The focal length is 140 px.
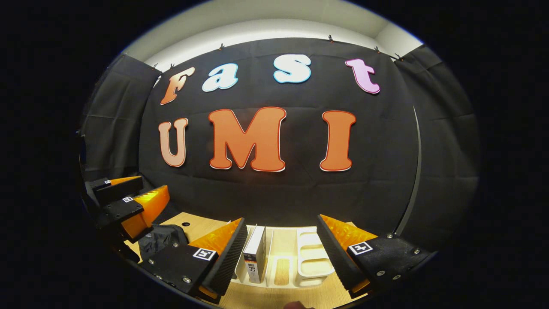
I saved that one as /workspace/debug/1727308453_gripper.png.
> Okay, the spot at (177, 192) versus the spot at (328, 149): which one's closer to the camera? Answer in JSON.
{"answer": "spot at (328, 149)"}
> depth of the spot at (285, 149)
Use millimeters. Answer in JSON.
{"answer_mm": 580}
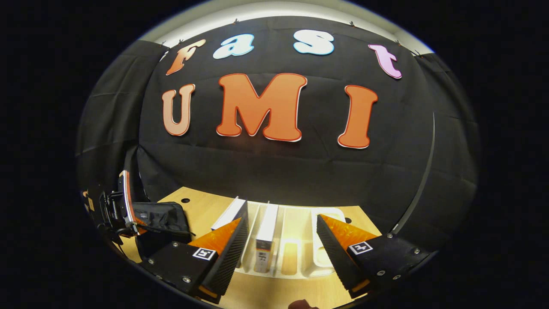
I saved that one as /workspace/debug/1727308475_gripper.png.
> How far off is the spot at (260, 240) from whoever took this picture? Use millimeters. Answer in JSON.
{"answer_mm": 213}
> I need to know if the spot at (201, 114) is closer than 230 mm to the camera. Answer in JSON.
{"answer": false}
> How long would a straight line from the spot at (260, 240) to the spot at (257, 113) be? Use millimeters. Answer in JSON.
{"answer_mm": 480}
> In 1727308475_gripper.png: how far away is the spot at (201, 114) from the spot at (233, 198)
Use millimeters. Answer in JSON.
{"answer_mm": 530}
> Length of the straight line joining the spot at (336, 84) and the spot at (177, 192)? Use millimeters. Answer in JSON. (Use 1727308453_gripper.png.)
{"answer_mm": 1158}
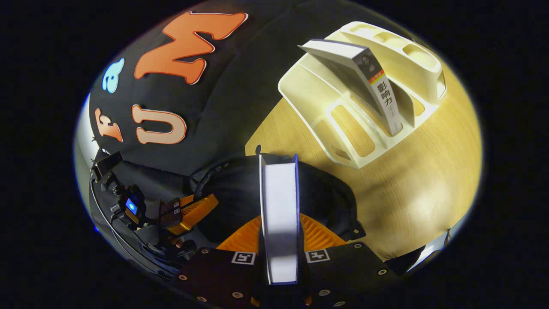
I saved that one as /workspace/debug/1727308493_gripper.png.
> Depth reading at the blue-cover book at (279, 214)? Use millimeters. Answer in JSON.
{"answer_mm": 122}
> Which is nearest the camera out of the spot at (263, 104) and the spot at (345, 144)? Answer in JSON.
{"answer": "spot at (345, 144)"}
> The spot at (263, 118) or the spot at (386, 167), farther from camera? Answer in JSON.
{"answer": "spot at (263, 118)"}
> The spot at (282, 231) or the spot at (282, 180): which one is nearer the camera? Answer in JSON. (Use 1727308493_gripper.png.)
{"answer": "spot at (282, 231)"}
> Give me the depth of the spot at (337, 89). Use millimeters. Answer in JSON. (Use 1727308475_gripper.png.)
{"answer_mm": 439}
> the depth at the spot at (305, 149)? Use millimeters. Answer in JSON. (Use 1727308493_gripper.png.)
{"answer_mm": 463}
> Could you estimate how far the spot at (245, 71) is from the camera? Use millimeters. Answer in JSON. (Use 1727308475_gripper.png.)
{"answer_mm": 459}
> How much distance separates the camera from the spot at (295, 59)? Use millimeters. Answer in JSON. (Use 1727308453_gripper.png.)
{"answer_mm": 521}
